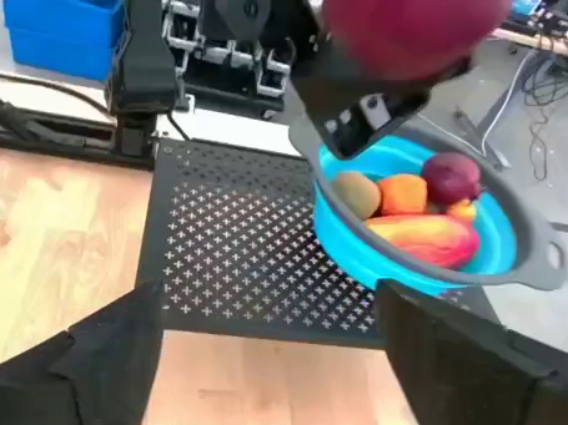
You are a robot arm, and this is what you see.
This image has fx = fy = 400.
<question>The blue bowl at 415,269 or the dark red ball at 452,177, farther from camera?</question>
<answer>the dark red ball</answer>
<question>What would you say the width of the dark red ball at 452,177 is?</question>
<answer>49 mm</answer>
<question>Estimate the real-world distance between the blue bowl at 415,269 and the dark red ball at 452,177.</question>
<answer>119 mm</answer>
